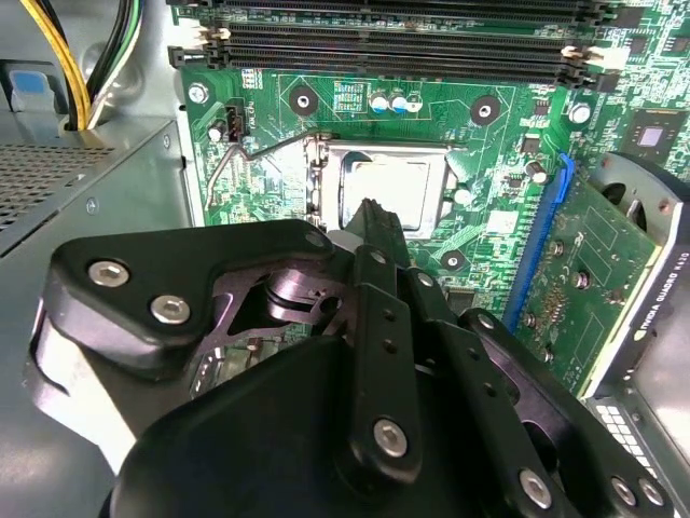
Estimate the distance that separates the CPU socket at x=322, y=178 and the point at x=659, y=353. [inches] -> About 8.5 inches.
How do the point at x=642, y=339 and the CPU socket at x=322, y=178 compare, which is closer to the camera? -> The closer one is the point at x=642, y=339.
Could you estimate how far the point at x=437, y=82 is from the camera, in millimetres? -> Somewhere near 171 millimetres.
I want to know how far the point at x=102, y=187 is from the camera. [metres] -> It's 0.137 metres away.
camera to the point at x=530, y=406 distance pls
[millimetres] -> It's 102 millimetres away.
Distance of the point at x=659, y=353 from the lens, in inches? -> 9.5 inches.
